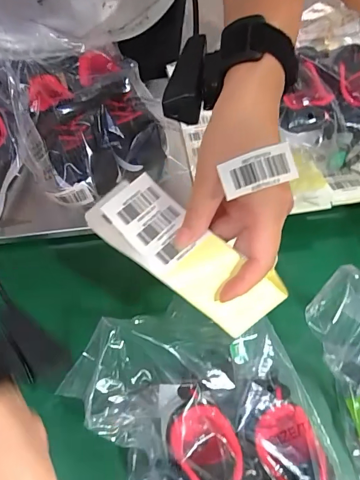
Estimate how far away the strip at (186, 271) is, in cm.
31.6
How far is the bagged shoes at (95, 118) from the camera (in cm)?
47.2
